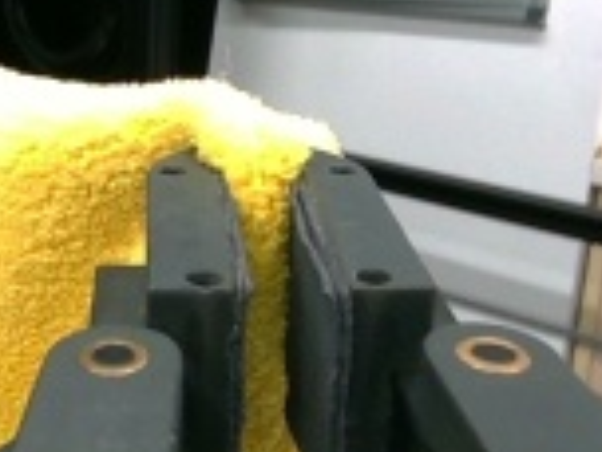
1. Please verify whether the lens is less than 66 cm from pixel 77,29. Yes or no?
no
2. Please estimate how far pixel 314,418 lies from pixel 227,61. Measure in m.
approx 1.727 m
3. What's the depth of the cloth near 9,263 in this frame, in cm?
Roughly 13.7 cm from the viewpoint.
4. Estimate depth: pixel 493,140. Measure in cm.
Close to 148.6 cm.
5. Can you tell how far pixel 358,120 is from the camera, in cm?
Maybe 162.1 cm.
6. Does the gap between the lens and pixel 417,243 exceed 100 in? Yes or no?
no
